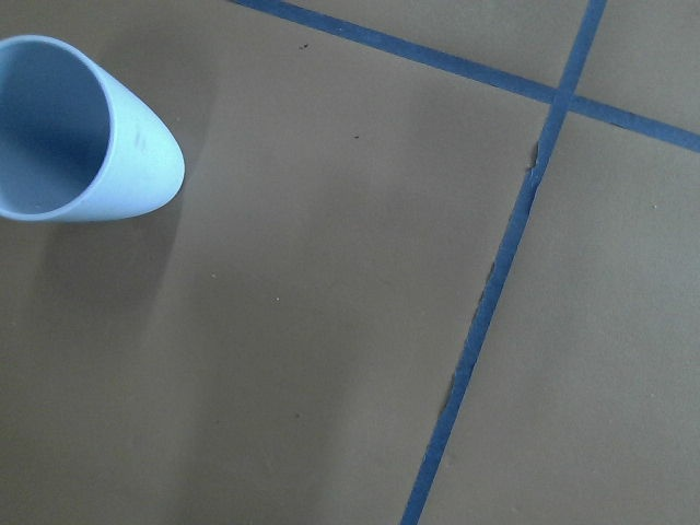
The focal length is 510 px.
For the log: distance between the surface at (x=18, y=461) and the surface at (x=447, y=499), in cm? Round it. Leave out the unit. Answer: 28
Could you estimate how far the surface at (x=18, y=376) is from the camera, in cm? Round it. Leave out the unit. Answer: 33
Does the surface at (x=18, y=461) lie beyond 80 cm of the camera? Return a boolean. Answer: False
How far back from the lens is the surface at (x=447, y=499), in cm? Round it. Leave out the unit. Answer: 31
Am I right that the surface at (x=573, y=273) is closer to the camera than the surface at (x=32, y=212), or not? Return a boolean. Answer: False
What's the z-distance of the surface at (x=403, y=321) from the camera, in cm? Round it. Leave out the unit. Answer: 31
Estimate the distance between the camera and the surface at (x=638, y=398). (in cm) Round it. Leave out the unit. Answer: 30
